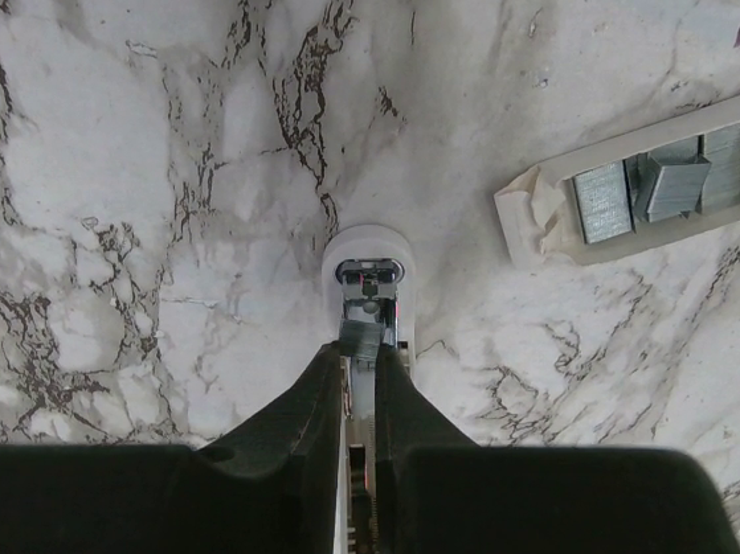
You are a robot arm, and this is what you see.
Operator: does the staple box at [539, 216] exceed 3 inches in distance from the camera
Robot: Yes
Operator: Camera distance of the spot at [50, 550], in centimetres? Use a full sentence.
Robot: The spot at [50, 550] lies at roughly 3.0 centimetres from the camera.
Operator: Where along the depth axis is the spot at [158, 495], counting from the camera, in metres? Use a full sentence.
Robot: The spot at [158, 495] has a depth from the camera of 0.036 metres.
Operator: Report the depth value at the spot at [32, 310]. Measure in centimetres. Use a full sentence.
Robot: The spot at [32, 310] has a depth from the camera of 16.5 centimetres.
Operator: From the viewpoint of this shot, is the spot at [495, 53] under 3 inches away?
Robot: No
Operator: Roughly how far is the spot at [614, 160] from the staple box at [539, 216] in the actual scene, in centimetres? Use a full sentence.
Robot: A straight line from the spot at [614, 160] to the staple box at [539, 216] would be 2.2 centimetres long.
